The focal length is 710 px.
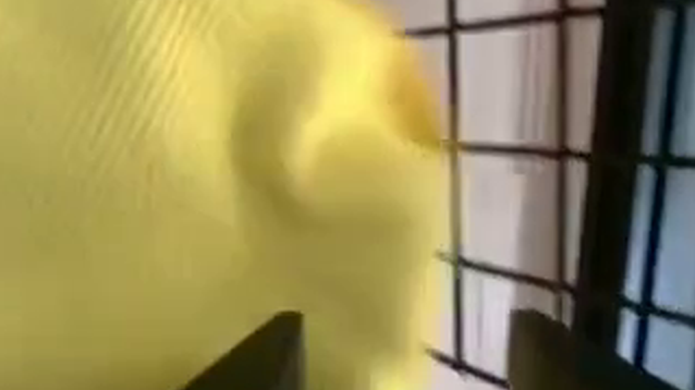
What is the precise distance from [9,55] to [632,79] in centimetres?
18.0

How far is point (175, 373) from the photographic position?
0.115 meters

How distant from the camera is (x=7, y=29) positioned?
4.12 inches

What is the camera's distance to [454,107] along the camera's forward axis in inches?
7.87

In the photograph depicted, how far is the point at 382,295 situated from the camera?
0.392ft

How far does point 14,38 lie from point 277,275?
54mm

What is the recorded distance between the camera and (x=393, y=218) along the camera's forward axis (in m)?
0.120

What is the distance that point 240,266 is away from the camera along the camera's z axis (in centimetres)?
11.7

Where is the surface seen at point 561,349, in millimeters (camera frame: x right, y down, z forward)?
(27, 20, 88)

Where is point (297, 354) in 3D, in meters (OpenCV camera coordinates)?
(-0.006, 0.020, 0.089)

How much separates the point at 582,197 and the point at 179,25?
0.158 metres

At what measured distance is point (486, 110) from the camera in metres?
0.206

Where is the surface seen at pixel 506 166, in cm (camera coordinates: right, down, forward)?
(4.7, -0.8, 21.2)

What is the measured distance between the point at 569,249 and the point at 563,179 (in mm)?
23

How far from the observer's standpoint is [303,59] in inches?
4.59

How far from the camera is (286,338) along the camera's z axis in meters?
0.091
